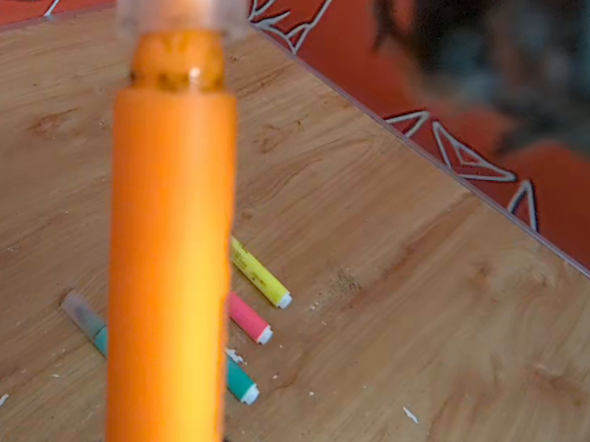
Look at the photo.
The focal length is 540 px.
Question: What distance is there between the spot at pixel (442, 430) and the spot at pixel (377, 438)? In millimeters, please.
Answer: 54 millimeters

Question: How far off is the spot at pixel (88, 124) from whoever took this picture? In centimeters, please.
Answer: 49.7 centimeters

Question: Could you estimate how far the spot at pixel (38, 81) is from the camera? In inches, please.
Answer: 19.9 inches

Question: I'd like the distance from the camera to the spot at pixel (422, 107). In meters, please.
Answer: 0.761 meters

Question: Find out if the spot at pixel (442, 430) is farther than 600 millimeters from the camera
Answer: nope

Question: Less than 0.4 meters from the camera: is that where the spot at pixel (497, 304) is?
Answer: nope

